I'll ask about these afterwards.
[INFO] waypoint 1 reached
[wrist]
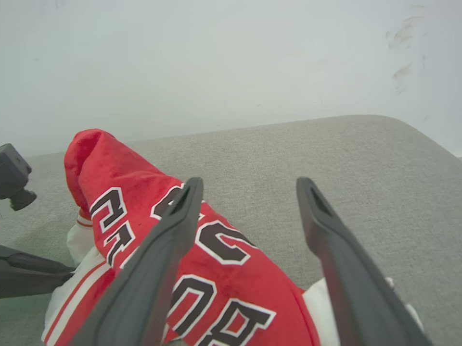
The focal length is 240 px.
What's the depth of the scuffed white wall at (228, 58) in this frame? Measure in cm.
The range from the camera to the scuffed white wall at (228, 58) is 52.7 centimetres.

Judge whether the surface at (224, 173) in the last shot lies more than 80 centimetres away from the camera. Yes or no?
No

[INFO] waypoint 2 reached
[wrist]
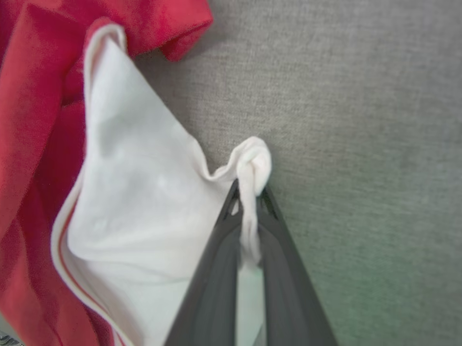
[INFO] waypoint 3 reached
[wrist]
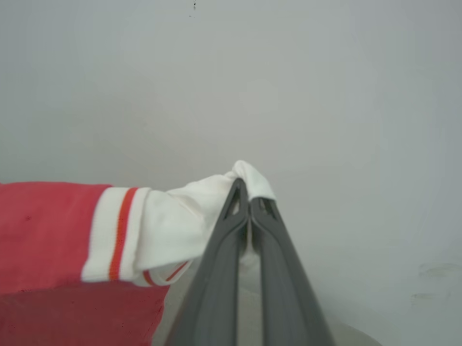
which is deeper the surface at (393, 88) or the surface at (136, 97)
Of the surface at (393, 88) and the surface at (136, 97), the more remote from the camera is the surface at (136, 97).

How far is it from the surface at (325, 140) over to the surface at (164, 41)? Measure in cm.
Measured in 3D, the distance from the surface at (325, 140) to the surface at (164, 41) is 34.7 centimetres.

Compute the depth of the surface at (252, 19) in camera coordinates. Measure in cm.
From the viewpoint of this photo, the surface at (252, 19) is 37.4 centimetres away.

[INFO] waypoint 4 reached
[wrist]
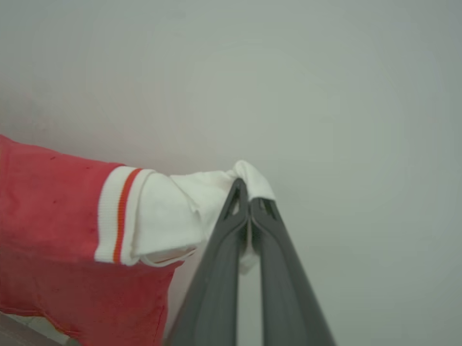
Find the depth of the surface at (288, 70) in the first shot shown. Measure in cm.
Judging by eye, the surface at (288, 70) in the first shot shown is 54.5 centimetres from the camera.

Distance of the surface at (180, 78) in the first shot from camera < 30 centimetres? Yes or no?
No

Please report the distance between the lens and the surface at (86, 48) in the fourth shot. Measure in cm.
Along the camera's viewing axis, the surface at (86, 48) in the fourth shot is 22.7 centimetres out.

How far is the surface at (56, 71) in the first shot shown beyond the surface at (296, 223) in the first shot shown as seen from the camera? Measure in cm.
The additional distance from the camera to the surface at (56, 71) in the first shot shown, beyond the surface at (296, 223) in the first shot shown, is 29.5 centimetres.

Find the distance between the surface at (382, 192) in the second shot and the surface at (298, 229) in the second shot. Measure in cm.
A straight line from the surface at (382, 192) in the second shot to the surface at (298, 229) in the second shot would be 3.6 centimetres long.

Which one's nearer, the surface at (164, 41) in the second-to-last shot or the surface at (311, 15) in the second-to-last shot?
Out of the surface at (164, 41) in the second-to-last shot and the surface at (311, 15) in the second-to-last shot, closest to the camera is the surface at (311, 15) in the second-to-last shot.

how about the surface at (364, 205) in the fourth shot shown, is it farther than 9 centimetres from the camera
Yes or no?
Yes

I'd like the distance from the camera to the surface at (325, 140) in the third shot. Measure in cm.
The depth of the surface at (325, 140) in the third shot is 43.7 centimetres.

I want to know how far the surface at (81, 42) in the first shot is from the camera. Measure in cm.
Looking through the camera, the surface at (81, 42) in the first shot is about 50.5 centimetres away.

